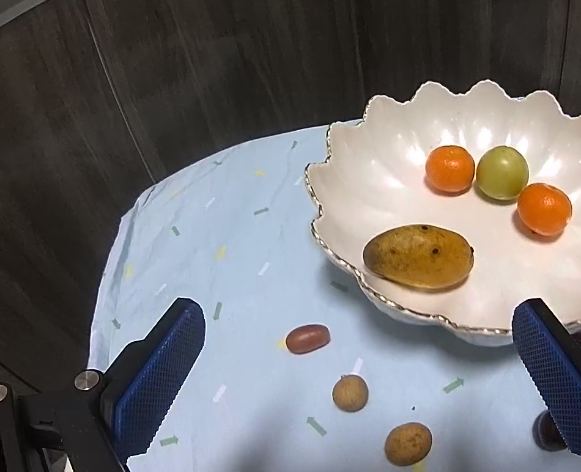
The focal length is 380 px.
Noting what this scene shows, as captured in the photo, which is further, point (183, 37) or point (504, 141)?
point (183, 37)

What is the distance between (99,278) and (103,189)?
141 millimetres

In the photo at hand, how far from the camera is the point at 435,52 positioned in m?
0.521

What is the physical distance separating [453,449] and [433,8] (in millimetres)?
569

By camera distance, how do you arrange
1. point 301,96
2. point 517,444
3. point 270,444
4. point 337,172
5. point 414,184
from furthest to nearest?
point 301,96 → point 414,184 → point 337,172 → point 270,444 → point 517,444

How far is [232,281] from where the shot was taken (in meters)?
0.312

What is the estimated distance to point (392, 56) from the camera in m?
0.597

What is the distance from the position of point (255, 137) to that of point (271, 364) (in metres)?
0.427

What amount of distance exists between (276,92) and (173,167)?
8.12 inches

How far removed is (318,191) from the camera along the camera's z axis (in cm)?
27.5

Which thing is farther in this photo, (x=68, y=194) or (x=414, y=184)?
(x=68, y=194)

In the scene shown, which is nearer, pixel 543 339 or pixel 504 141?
pixel 543 339

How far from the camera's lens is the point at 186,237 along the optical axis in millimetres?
361

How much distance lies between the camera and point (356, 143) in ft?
1.068

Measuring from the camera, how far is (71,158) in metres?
0.421

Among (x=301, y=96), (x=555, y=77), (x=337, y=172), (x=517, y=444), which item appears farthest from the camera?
(x=301, y=96)

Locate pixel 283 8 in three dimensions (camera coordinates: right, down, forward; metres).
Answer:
(-0.023, -0.346, 0.506)

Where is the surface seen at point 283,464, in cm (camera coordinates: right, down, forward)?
(-1.0, 14.1, 20.2)

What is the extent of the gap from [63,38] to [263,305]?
1.239 ft

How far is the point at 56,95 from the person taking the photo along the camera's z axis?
0.370 meters

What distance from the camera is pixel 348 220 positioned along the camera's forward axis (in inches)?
11.40

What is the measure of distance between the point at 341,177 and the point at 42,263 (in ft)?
1.413

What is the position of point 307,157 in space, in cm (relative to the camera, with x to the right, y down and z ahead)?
(1.9, -8.7, 41.4)
